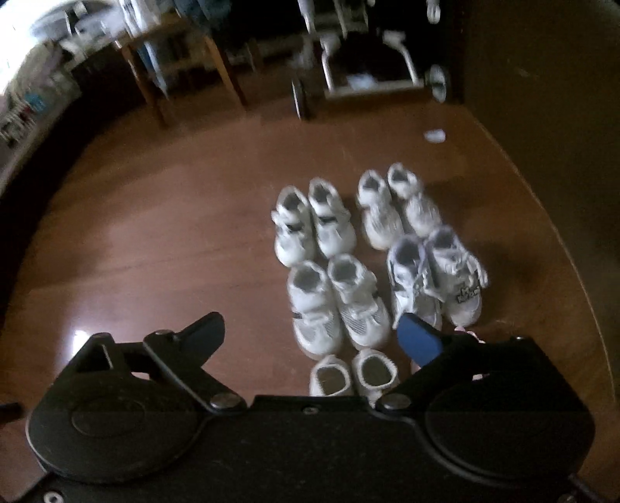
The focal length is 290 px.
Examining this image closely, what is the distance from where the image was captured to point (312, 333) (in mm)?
408

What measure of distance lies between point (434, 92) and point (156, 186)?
3.088ft

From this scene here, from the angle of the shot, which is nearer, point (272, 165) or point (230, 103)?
point (272, 165)

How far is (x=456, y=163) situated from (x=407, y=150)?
132mm

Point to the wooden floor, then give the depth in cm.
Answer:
[155,232], 67.2 cm

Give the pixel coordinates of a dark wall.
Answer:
(543, 97)

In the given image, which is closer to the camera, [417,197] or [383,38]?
[417,197]

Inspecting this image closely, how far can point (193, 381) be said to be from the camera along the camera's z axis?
0.064 meters

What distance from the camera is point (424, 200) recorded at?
0.494m

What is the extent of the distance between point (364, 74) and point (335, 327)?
798mm

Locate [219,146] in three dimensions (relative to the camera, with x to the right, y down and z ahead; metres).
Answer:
(-0.313, -0.361, 0.854)

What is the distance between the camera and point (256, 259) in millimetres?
561

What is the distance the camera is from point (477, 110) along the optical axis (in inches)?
26.46

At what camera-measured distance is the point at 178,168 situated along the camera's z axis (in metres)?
0.835

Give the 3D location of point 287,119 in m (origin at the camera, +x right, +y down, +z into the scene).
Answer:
(-0.091, -0.458, 0.873)

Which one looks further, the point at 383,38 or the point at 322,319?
the point at 383,38

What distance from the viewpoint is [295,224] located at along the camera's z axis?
499mm

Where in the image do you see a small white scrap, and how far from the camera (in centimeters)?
(434,136), 70.1 centimeters

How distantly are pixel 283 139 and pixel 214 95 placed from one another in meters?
0.711

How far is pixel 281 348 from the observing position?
0.447 metres
